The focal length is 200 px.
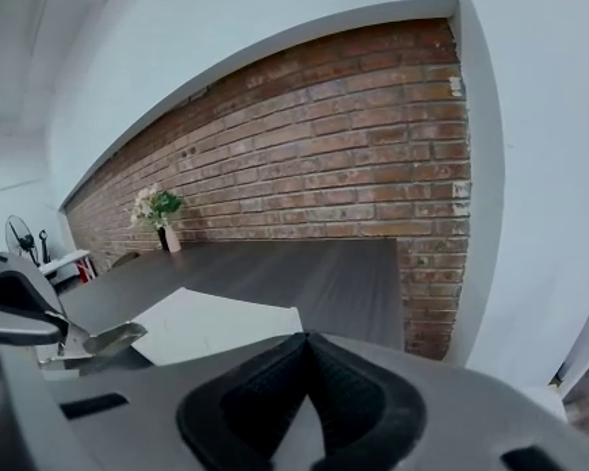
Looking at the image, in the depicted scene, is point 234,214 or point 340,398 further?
point 234,214

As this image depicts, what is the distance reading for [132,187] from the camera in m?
1.221

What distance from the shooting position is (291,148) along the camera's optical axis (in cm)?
67.8

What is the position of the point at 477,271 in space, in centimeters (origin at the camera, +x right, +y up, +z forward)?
(53.0, -10.8, 46.4)

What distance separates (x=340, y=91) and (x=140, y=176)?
1.289 m

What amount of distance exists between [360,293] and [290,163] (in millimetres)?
505

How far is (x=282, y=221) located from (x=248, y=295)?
0.388 metres

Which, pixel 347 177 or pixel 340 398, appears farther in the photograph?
pixel 347 177

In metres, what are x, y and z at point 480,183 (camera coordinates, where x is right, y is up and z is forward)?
(0.504, 0.142, 0.425)

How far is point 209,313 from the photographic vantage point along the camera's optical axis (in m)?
0.283

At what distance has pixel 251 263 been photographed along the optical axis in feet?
2.099

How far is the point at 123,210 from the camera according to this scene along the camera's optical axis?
1380 millimetres

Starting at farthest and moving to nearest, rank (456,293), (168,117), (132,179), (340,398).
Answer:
(132,179)
(168,117)
(456,293)
(340,398)

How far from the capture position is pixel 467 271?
53.4 centimetres

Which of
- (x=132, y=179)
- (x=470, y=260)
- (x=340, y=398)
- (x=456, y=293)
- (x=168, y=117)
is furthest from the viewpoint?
(x=132, y=179)

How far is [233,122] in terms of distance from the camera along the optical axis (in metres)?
0.737

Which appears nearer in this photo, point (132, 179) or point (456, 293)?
point (456, 293)

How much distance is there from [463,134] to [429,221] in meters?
0.283

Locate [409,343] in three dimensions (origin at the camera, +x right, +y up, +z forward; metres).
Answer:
(0.484, -0.463, 0.738)

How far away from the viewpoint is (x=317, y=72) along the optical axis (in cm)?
55.2

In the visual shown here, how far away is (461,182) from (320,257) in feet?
1.594

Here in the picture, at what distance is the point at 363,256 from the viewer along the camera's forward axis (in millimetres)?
542

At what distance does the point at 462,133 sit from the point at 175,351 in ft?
2.622
